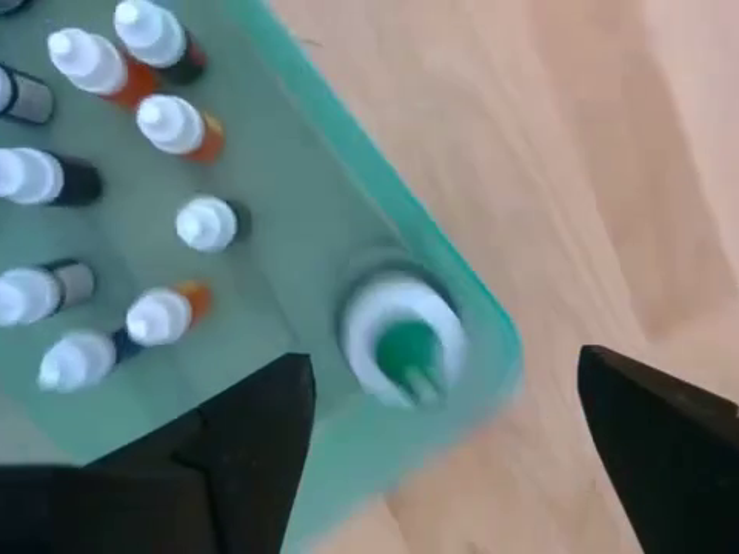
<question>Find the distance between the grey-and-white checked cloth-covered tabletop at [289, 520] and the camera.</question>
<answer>No grey-and-white checked cloth-covered tabletop in view, so I can't say.</answer>
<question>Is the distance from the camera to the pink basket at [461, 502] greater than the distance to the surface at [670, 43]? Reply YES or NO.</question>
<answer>I can't see the pink basket here.</answer>
